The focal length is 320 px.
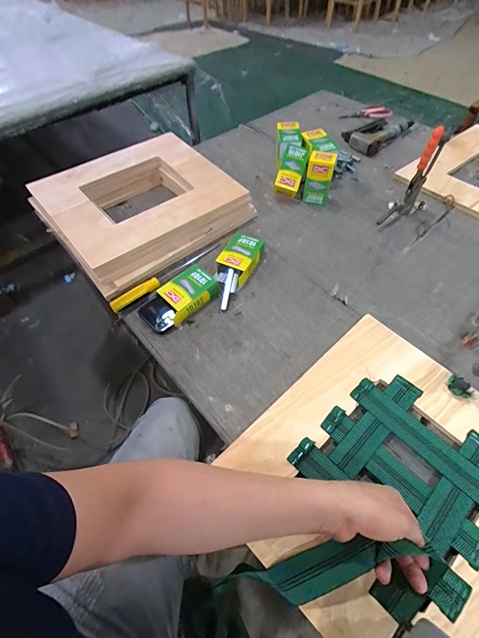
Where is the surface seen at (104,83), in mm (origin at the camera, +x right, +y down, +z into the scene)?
(-500, -873, 1190)

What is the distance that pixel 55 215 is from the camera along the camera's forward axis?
2.530ft

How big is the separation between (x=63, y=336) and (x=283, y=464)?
116.7 cm

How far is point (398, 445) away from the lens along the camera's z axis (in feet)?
1.660

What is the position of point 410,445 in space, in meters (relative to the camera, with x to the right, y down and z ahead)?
(0.270, 0.200, 0.506)

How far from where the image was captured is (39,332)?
4.214ft

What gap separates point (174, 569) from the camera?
17.87 inches

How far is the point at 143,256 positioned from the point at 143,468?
1.571 feet

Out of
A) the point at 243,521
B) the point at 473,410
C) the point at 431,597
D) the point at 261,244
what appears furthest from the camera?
the point at 261,244

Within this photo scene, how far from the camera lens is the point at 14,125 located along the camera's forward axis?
41.36 inches

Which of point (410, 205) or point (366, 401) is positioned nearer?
point (366, 401)

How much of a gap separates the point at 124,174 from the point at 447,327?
0.869 metres

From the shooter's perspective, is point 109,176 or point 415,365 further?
point 109,176

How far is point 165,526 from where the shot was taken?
0.326 metres

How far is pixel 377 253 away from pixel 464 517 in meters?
0.539

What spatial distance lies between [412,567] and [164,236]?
69.7 centimetres

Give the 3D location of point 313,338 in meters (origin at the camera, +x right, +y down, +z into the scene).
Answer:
(0.145, 0.038, 0.633)

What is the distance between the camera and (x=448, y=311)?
662mm

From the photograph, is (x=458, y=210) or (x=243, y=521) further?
(x=458, y=210)

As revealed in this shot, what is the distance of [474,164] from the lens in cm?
95.2

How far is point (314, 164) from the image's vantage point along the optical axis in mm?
798

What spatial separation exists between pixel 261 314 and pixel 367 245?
0.339 m

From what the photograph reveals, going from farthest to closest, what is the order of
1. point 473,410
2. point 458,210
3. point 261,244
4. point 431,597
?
point 458,210, point 261,244, point 473,410, point 431,597
